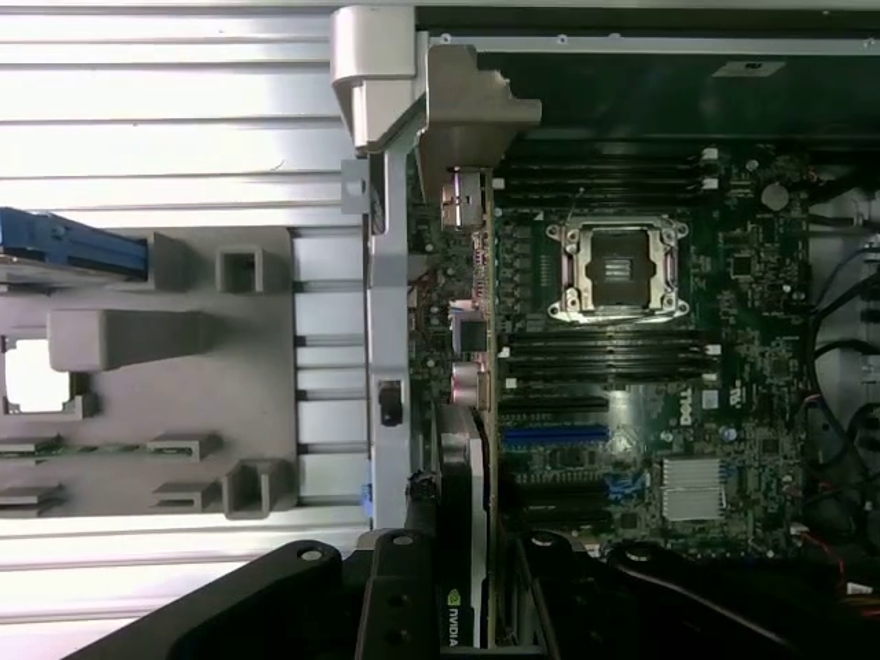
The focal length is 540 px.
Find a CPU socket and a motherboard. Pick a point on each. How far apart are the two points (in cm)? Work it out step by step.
CPU socket: at (619, 260), depth ≈ 38.3 cm
Motherboard: at (619, 319), depth ≈ 38.5 cm
Difference across the image ≈ 4.2 cm
Depth difference = 38.5 − 38.3 = 0.2 cm
Total distance = √(difference across the image² + depth difference²) = √(4.2² + 0.2²) = 4.2 cm
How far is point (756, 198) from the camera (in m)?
0.388
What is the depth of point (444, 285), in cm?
38.2
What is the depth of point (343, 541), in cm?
40.5
